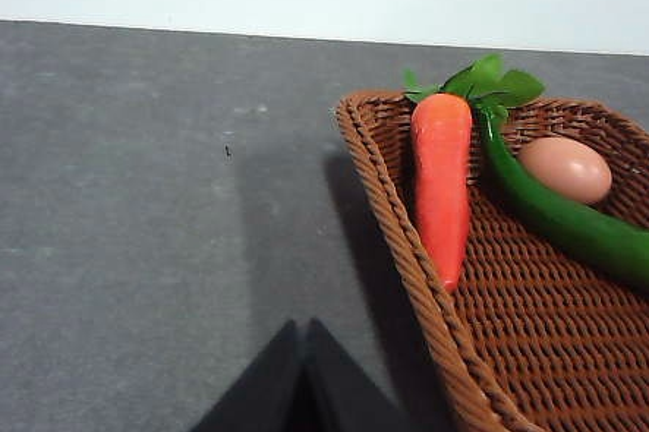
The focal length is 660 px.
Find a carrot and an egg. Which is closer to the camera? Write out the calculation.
Carrot: at (441, 185), depth ~ 36.7 cm
Egg: at (567, 169), depth ~ 41.1 cm
Comparison: 36.7 < 41.1
Closer to the camera: carrot
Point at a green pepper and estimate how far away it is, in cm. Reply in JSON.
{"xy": [586, 229], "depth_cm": 36.8}
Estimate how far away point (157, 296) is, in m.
0.34
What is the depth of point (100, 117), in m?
0.51
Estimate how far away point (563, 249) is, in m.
0.38
